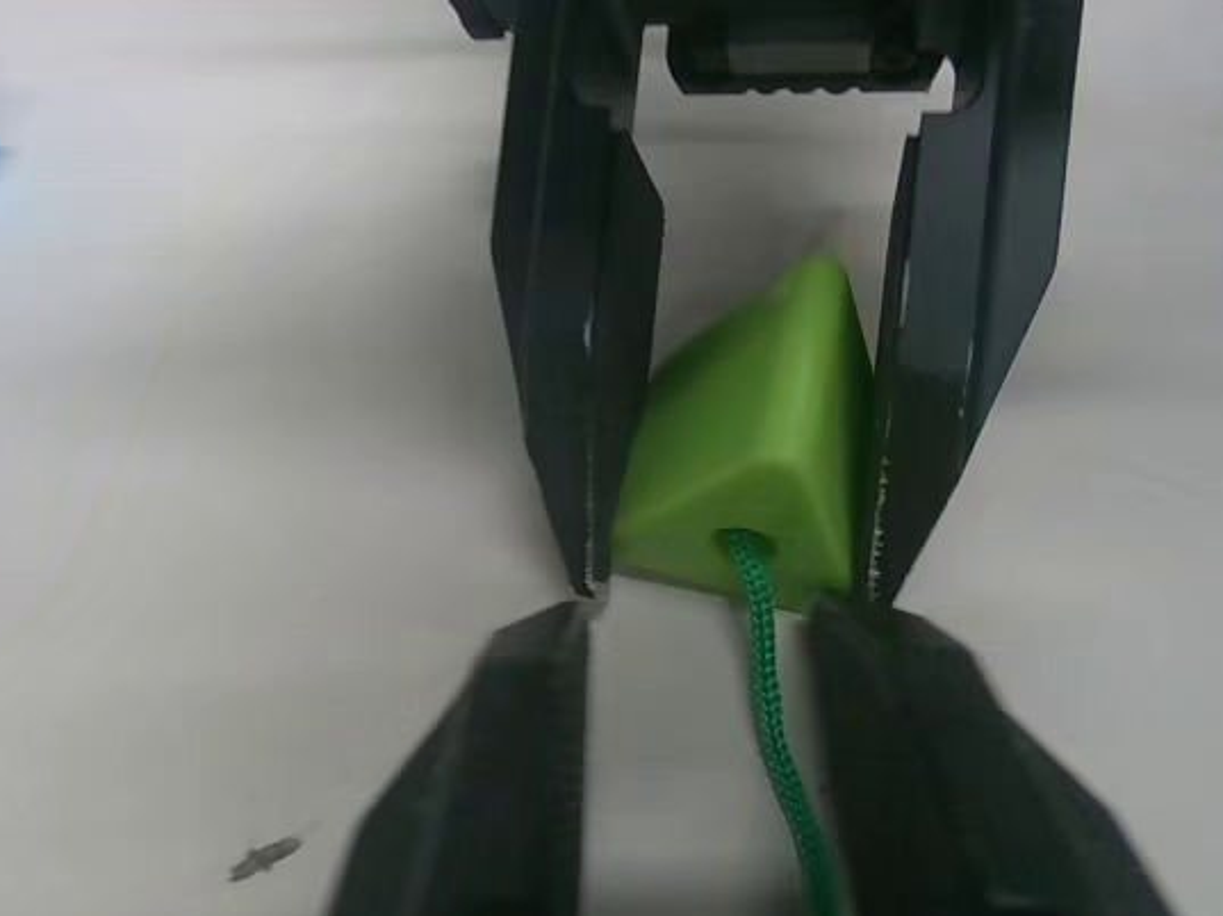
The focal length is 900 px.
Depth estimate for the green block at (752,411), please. 9.4 centimeters
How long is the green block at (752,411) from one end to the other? 3.8 centimeters
